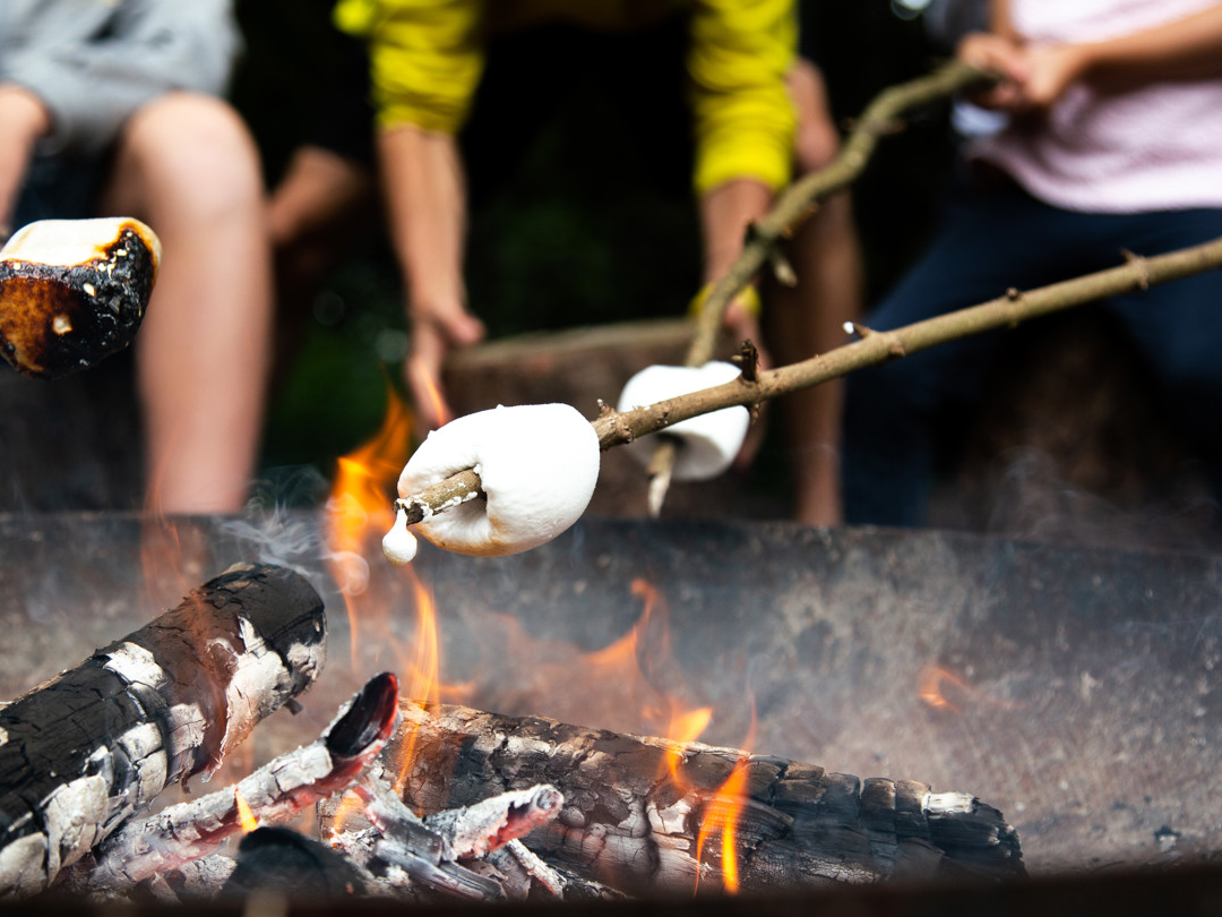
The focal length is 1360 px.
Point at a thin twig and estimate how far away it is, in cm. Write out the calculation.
Position in the image: (794, 217)
Opposite edges: (647, 507), (954, 61)
Span in the image = sqrt((954 - 647)**2 + (507 - 61)**2) = 541 px
Real span ~ 18.3 cm
Distance from the camera = focal length * real span / span in the image = 1360 * 18.3 / 541 = 46.0 cm
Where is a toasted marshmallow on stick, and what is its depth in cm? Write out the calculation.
Position in the image: (510, 476)
Opposite edges: (384, 546), (595, 440)
Span in the image = sqrt((595 - 384)**2 + (546 - 440)**2) = 236 px
Real span ~ 5.0 cm
Distance from the camera = focal length * real span / span in the image = 1360 * 5.0 / 236 = 28.8 cm
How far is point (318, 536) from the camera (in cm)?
47.6
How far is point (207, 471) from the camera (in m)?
0.56
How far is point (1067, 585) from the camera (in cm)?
42.4
